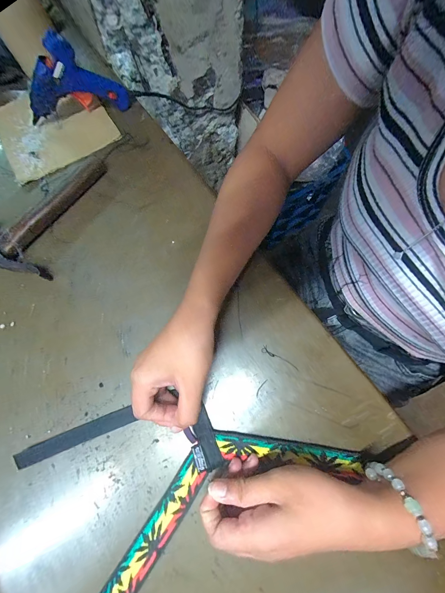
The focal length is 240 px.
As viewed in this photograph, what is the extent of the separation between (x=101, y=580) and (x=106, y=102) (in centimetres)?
56.6

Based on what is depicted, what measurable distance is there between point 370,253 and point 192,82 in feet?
1.33

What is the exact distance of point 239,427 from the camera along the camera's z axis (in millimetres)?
248

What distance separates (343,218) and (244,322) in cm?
14.8

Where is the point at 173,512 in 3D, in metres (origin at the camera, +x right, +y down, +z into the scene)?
(-0.045, 0.195, 0.219)

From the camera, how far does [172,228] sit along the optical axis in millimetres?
315

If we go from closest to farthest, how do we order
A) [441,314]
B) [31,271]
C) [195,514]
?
[441,314] < [195,514] < [31,271]

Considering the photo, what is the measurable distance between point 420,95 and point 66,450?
417 mm

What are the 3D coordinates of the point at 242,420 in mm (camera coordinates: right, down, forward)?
(20, 128, 250)

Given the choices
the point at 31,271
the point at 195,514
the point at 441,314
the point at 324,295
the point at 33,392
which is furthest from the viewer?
the point at 324,295

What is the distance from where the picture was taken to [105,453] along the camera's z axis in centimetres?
24.8

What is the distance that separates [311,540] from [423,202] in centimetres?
25.3

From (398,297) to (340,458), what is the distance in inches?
6.41

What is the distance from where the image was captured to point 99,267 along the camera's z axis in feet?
1.01

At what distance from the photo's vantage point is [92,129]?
1.249 ft

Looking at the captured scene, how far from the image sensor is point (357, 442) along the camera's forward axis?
23.8 cm

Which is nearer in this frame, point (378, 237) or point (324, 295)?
point (378, 237)

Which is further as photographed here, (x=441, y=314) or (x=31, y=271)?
(x=31, y=271)

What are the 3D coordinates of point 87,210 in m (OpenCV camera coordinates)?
(-0.183, -0.117, 0.329)

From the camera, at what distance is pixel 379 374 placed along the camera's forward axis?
1.215 feet

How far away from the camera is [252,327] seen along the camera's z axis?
27.4cm

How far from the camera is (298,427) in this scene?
0.801ft

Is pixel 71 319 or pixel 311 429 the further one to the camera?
pixel 71 319
